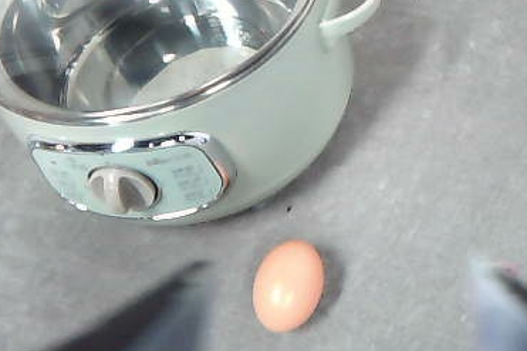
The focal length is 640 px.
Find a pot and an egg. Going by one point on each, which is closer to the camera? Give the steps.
Pot: at (154, 33), depth ≈ 51.1 cm
Egg: at (290, 273), depth ≈ 39.2 cm
Comparison: 39.2 < 51.1
Answer: egg
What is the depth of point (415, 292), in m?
0.413
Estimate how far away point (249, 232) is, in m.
0.454
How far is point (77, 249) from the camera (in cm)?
46.3
